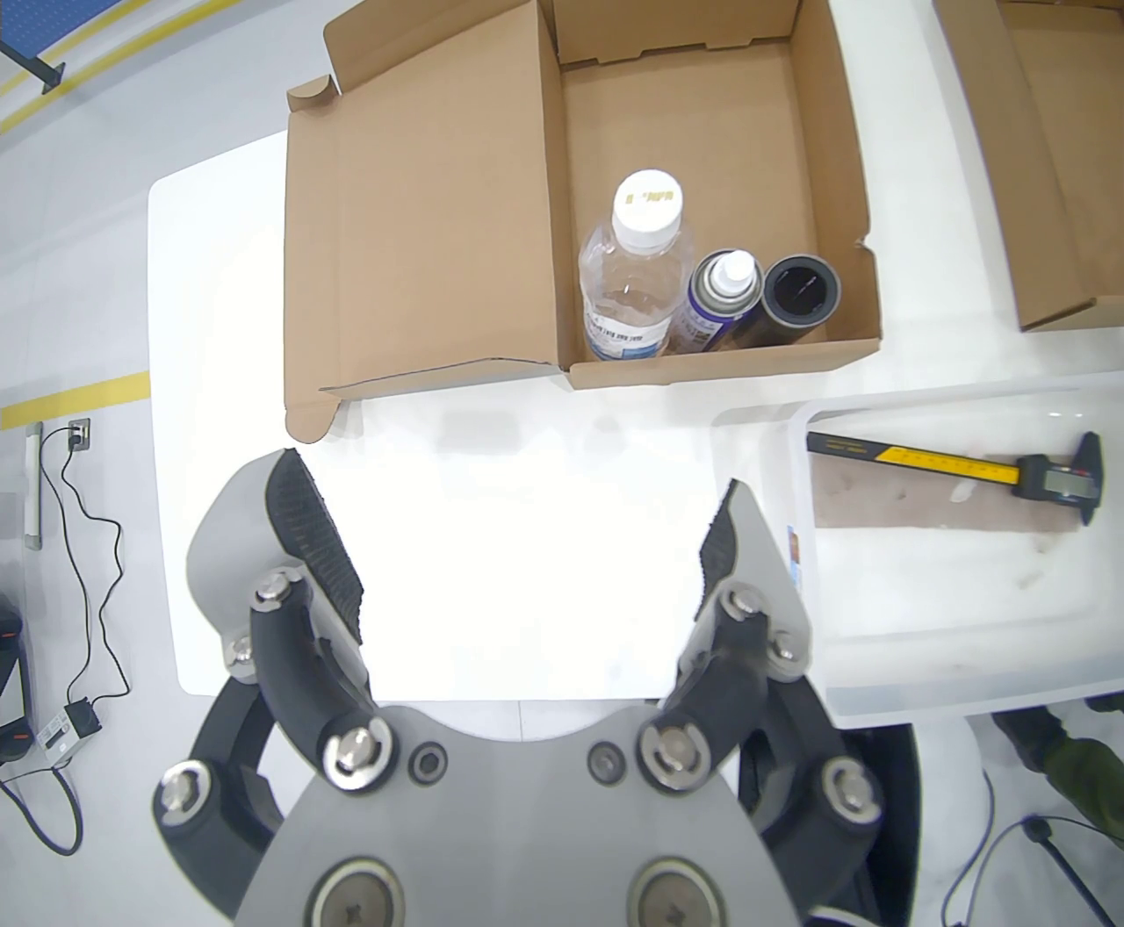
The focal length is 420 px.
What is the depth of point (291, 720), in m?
0.064
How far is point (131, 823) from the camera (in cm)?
133.7
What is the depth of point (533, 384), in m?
0.376
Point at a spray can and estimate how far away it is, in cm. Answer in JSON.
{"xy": [724, 291], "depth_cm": 24.8}
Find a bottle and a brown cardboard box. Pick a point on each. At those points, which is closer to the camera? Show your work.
Bottle: at (637, 262), depth ≈ 21.0 cm
Brown cardboard box: at (446, 184), depth ≈ 34.1 cm
Compare the depths: 21.0 < 34.1
Answer: bottle
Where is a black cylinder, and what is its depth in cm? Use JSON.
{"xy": [802, 288], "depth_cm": 28.0}
